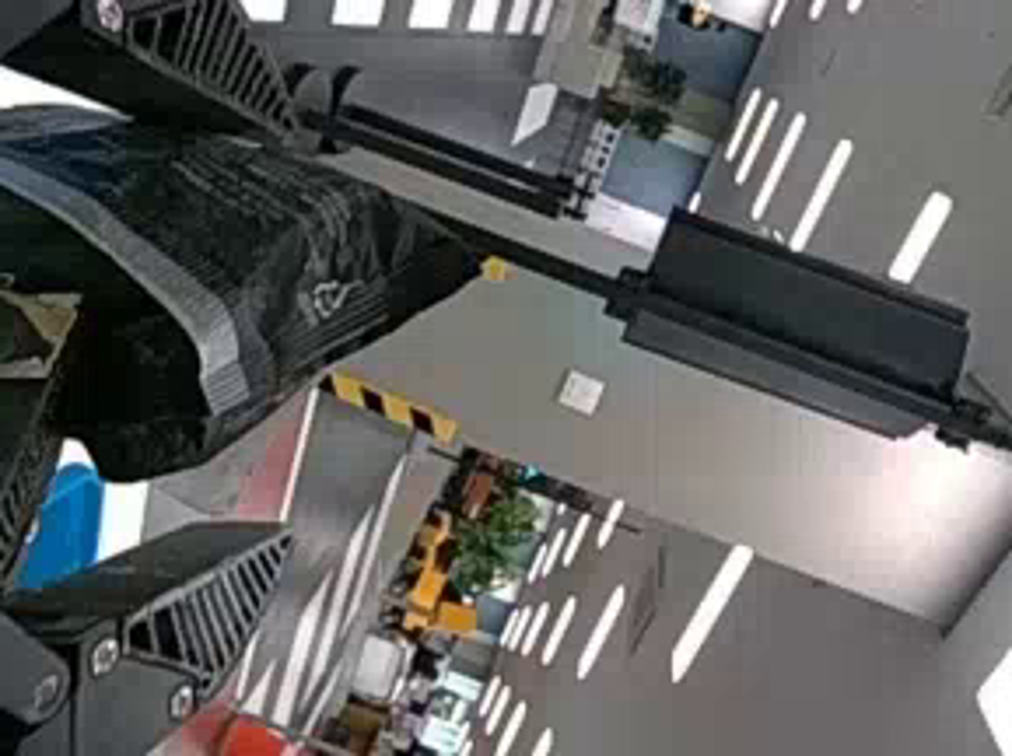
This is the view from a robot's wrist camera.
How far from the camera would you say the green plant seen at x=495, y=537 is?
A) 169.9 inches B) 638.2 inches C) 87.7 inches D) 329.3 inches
D
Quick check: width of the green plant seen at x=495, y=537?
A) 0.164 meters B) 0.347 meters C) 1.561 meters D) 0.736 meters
D
